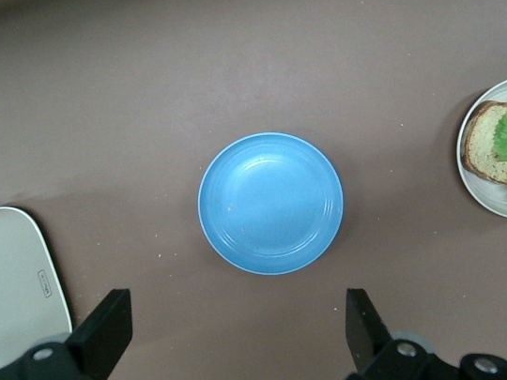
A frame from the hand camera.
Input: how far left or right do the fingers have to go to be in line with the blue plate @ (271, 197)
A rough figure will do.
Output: right 2 centimeters
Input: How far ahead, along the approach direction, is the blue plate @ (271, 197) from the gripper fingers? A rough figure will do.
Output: 35 centimeters
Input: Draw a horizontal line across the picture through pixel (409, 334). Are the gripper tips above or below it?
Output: above
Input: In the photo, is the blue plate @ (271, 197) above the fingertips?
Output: yes
